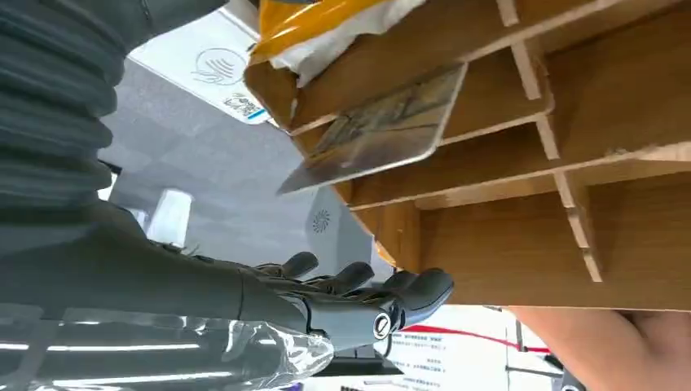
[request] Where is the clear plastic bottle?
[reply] The clear plastic bottle is next to the black robot hand.
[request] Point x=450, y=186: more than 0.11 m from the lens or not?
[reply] yes
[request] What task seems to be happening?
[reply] A robot hand seems to be handling items around a brown divided organizer.
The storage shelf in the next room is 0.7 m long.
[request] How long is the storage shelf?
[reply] The storage shelf is 0.7 m long.
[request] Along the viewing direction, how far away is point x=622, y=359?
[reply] 0.503 m
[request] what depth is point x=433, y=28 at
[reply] 0.122 m
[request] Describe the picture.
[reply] A black robot hand is beside a clear plastic bottle and a brown compartmented organizer with a thin glossy card at its edge, with a grey floor behind.
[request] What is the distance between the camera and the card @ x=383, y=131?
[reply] 0.110 m
